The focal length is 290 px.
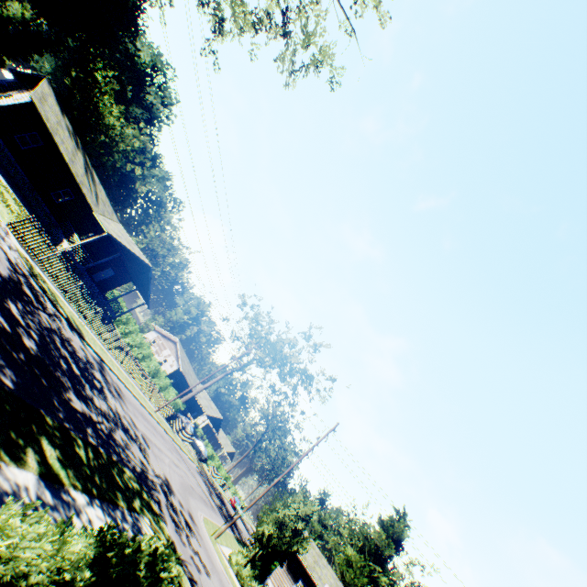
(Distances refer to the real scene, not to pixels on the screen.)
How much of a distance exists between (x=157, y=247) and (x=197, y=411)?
4366 centimetres

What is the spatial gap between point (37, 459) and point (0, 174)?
25616 millimetres

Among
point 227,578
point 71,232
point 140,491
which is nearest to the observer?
point 140,491

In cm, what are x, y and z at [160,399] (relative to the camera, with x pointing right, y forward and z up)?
(-1381, 3058, -1104)

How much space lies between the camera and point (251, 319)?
46.0 m

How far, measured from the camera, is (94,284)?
30.3 metres

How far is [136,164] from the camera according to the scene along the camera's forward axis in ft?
237

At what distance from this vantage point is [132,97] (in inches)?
2694

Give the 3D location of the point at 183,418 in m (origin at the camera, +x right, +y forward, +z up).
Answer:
(-17.61, 47.16, -20.12)

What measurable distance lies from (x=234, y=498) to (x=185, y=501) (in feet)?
162

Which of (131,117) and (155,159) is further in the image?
(155,159)

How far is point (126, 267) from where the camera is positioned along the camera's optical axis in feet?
108

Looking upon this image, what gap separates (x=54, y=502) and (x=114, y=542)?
1.53 metres

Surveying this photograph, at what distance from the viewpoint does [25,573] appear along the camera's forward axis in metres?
3.57

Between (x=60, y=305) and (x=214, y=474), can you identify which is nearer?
(x=60, y=305)

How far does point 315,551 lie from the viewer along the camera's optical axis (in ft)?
108

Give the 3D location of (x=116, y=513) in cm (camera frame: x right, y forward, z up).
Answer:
(-488, 811, -607)

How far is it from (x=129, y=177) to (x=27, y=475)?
269 feet

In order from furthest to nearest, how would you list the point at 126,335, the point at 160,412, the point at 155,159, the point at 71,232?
the point at 155,159, the point at 126,335, the point at 160,412, the point at 71,232

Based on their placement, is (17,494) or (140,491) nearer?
(17,494)

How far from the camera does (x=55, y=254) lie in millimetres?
16688

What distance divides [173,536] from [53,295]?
42.5 feet

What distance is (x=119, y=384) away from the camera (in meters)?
19.5
